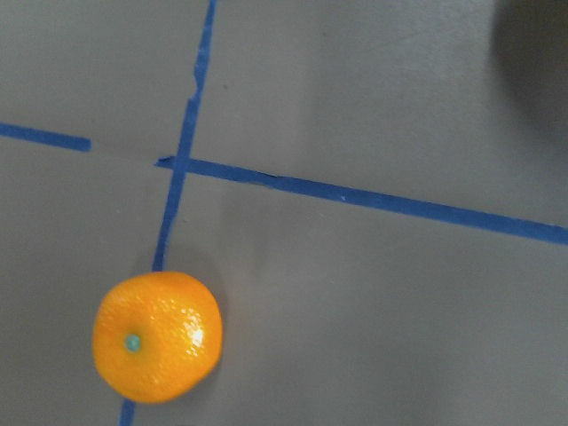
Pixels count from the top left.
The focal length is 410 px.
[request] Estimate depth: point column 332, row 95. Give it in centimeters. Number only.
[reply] 26.8
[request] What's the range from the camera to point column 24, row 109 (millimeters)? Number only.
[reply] 312
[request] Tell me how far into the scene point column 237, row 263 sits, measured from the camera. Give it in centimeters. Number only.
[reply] 27.3
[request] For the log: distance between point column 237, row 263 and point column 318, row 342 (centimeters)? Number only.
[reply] 7.3
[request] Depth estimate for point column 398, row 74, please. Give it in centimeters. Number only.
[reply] 26.1
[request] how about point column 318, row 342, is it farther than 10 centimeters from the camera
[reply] yes
